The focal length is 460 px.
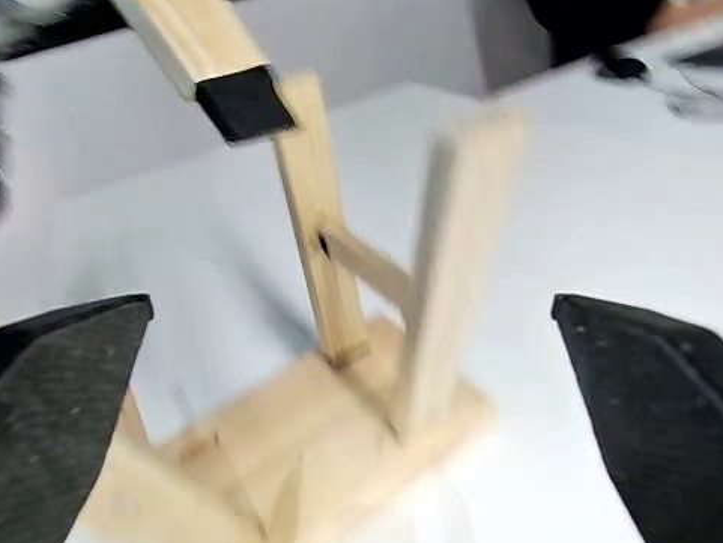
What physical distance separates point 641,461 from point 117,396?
0.092 metres

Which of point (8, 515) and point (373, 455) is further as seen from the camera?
point (373, 455)

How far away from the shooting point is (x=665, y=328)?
0.068m

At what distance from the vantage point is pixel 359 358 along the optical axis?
13.84 inches

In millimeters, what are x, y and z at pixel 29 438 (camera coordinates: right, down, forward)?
(-46, 23, 64)

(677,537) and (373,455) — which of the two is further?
(373,455)

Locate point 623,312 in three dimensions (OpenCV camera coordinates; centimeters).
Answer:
(4.6, 0.7, 7.9)

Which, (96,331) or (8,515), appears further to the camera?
(96,331)

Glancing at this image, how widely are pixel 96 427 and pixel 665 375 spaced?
0.092 metres

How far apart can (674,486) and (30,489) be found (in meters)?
0.090

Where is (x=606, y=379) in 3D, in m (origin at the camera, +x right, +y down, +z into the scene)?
(0.043, 0.019, 0.080)

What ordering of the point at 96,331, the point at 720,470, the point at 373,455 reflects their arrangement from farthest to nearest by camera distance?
the point at 373,455
the point at 96,331
the point at 720,470

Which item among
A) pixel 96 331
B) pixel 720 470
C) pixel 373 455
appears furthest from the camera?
pixel 373 455

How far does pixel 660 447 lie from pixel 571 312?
1.27 inches

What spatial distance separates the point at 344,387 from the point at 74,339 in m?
0.270

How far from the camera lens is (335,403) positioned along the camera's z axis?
324 mm

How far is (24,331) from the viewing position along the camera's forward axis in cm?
6.9

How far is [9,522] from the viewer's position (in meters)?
0.059

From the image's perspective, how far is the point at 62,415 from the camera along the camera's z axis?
0.072m

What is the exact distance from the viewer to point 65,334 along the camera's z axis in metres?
0.074

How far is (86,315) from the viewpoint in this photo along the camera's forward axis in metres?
0.081

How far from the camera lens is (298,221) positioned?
0.290m

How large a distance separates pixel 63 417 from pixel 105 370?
0.044 feet
